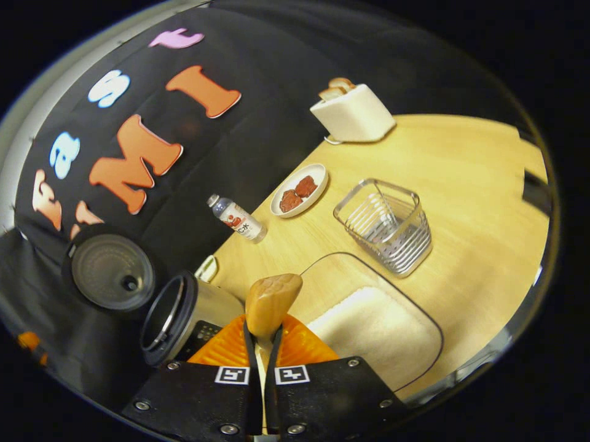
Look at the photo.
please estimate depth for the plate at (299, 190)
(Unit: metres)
~0.590 metres
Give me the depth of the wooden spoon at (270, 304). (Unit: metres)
~0.098 metres
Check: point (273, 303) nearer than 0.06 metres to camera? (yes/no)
no
